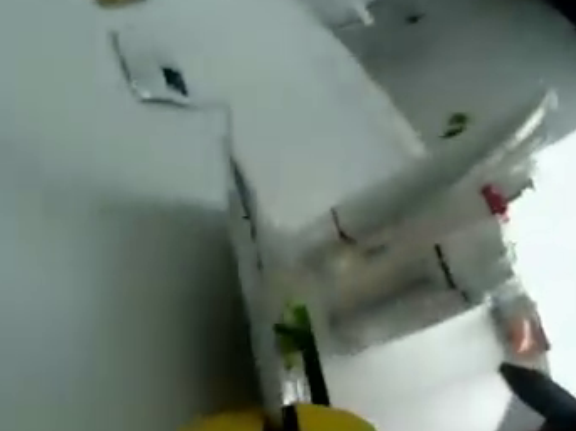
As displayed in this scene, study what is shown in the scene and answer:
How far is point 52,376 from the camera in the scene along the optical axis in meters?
0.09

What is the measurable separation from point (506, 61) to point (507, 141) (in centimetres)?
300.0

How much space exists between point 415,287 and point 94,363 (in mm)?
164

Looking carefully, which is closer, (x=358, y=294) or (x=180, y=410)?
(x=180, y=410)

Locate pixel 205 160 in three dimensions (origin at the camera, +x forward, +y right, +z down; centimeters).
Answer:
(20.3, -4.7, -3.3)

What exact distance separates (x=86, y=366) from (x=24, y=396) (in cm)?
2.5

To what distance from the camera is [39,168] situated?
115mm

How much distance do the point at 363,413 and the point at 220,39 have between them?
0.34 metres

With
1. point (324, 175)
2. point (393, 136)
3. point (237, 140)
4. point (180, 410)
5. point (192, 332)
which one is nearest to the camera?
point (180, 410)

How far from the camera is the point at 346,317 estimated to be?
213mm

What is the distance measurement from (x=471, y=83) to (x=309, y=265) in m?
2.93

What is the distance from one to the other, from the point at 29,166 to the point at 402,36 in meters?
3.54

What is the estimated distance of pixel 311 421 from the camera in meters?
0.09

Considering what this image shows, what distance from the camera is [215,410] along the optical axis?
0.13 metres

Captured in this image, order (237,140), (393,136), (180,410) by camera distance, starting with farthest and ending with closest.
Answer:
(393,136) → (237,140) → (180,410)

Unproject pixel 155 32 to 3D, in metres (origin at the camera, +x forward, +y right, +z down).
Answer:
(0.230, -0.096, -0.139)

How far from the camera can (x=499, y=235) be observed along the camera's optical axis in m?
0.17

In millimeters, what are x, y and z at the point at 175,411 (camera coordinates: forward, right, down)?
(113, -41, 72)

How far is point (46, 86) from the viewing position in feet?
0.44

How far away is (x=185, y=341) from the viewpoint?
13.4 centimetres

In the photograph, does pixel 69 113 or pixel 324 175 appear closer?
pixel 69 113

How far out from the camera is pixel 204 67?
0.845 feet

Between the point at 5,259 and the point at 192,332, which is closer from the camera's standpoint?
the point at 5,259
